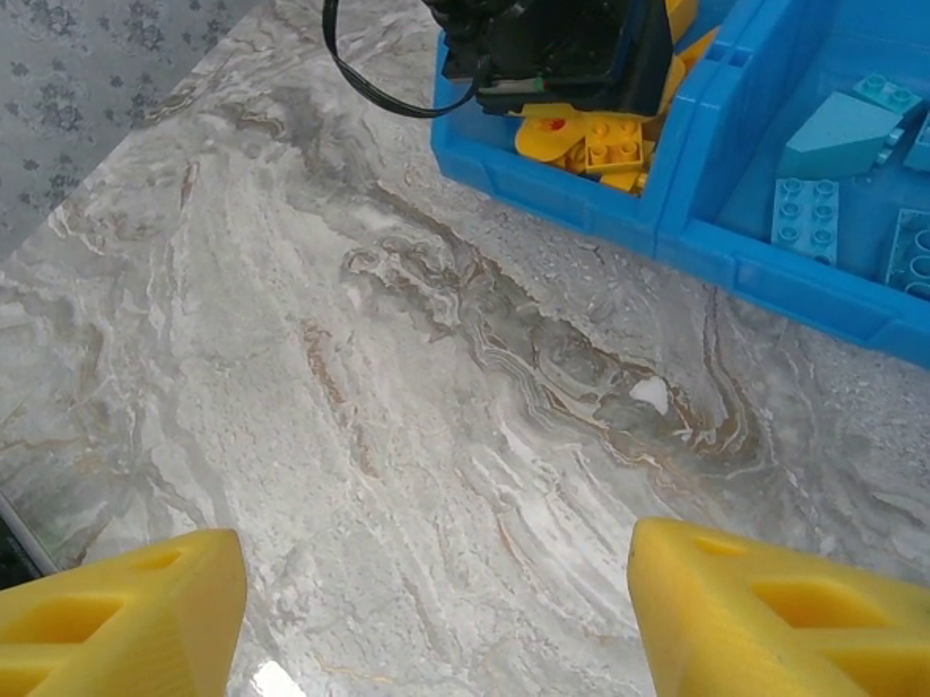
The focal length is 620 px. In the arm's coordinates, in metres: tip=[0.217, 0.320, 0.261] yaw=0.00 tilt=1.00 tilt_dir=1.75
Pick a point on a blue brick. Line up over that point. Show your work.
Blue brick: at (875, 90)
Where the gripper would land: (576, 639)
Error right in the picture ≈ 0.207 m
Error up in the picture ≈ 0.267 m
Picture right, in the arm's axes = (cos(yaw), sin(yaw)) = (cos(0.00), sin(0.00)) = (1.000, 0.000)
Picture up, in the arm's axes = (-sin(yaw), cos(yaw)) = (0.000, 1.000)
Move = error right * picture right + error up * picture up = 0.207 * (1.000, 0.000) + 0.267 * (0.000, 1.000) = (0.207, 0.267) m
Goal = tip + move = (0.217, 0.320) + (0.207, 0.267) = (0.424, 0.587) m
Length of the move = sqrt(0.207^2 + 0.267^2) = 0.338 m
Lined up already (within 0.02 m)? 0.338 >= 0.02, so no
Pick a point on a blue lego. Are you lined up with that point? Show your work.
Blue lego: at (806, 205)
Where the gripper would land: (576, 639)
Error right in the picture ≈ 0.156 m
Error up in the picture ≈ 0.206 m
Picture right, in the arm's axes = (cos(yaw), sin(yaw)) = (cos(0.00), sin(0.00)) = (1.000, 0.000)
Picture up, in the arm's axes = (-sin(yaw), cos(yaw)) = (0.000, 1.000)
Move = error right * picture right + error up * picture up = 0.156 * (1.000, 0.000) + 0.206 * (0.000, 1.000) = (0.156, 0.206) m
Goal = tip + move = (0.217, 0.320) + (0.156, 0.206) = (0.373, 0.526) m
Length of the move = sqrt(0.156^2 + 0.206^2) = 0.258 m
Lined up (within 0.02 m)? 0.258 >= 0.02, so no
